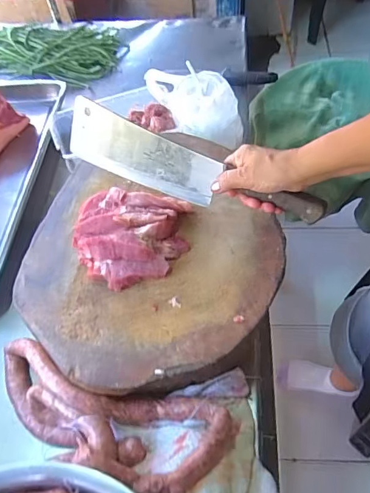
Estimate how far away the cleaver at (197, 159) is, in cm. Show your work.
Endpoints: (71, 126), (324, 215)
Real span: about 36.8 cm
Span in the image = sqrt((324 - 71)^2 + (215 - 126)^2) = 268 px
Focal length: about 430 px
Distance = focal length * real span / span in the image = 430 * 36.8 / 268 = 59.0 cm
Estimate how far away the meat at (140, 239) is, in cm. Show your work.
Endpoints: (72, 245), (189, 245)
Real span: about 17.7 cm
Span in the image = 189 - 72 = 117 px
Distance = focal length * real span / span in the image = 430 * 17.7 / 117 = 65.1 cm
